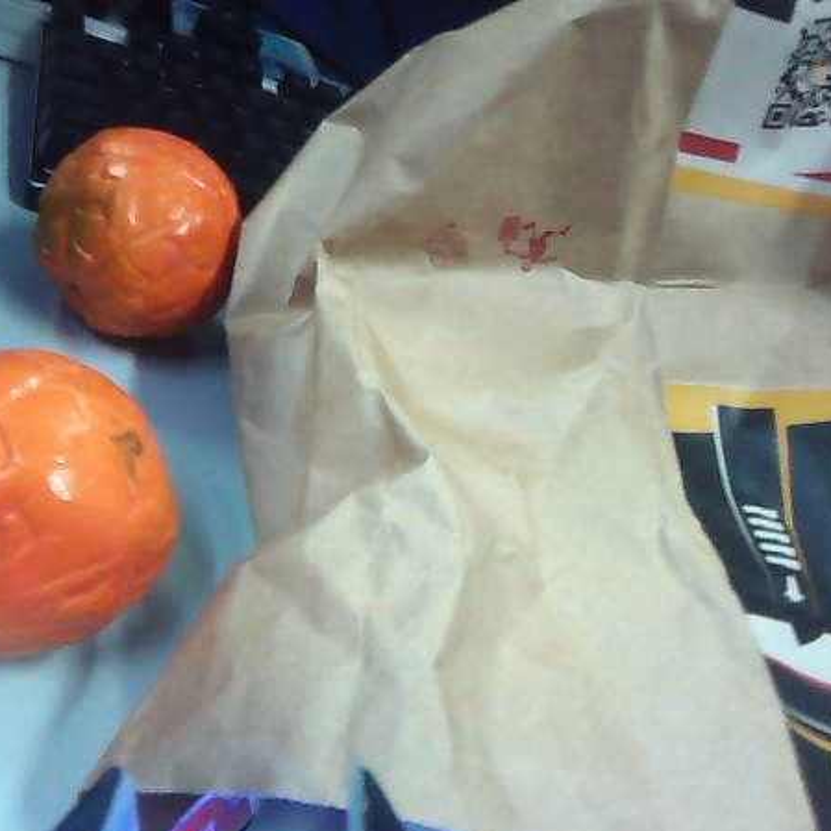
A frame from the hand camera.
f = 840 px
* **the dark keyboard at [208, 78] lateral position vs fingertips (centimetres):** 5 to the left
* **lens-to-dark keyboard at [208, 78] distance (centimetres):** 43
